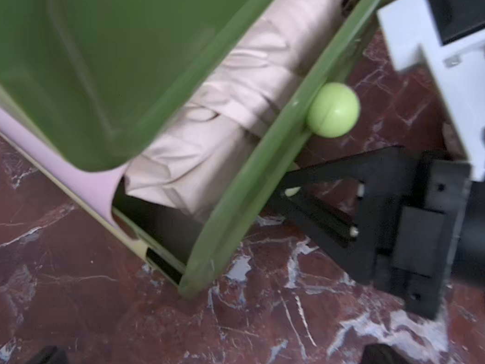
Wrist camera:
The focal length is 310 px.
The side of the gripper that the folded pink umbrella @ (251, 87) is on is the right.
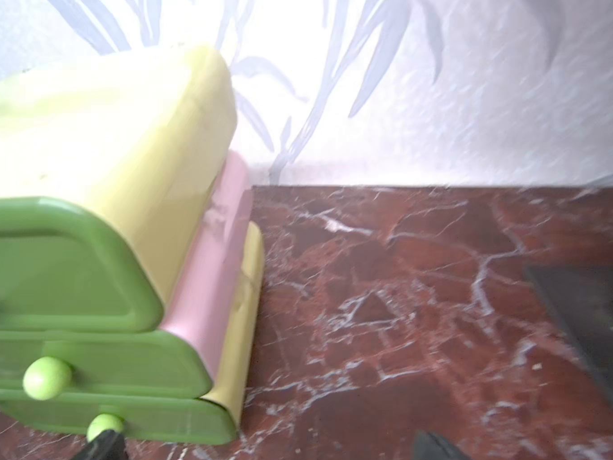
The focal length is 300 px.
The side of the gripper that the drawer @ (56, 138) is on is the left.
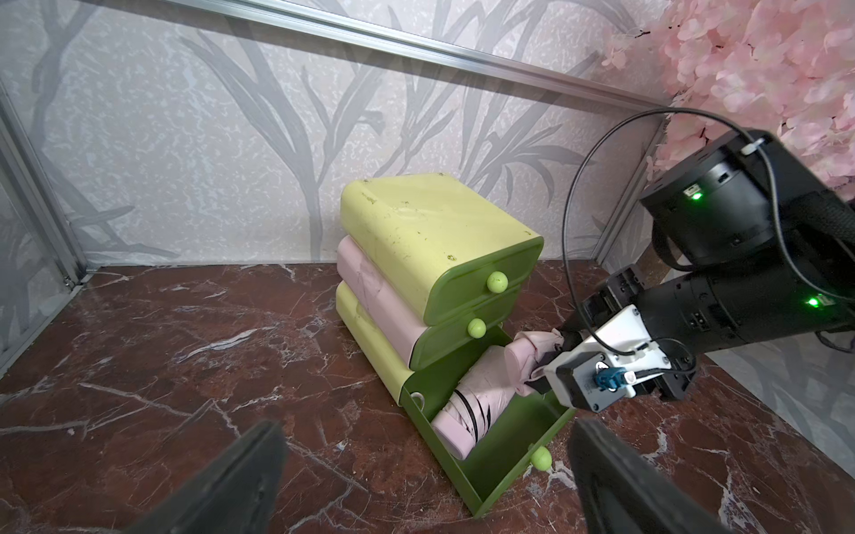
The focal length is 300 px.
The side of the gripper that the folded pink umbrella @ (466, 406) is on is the right.
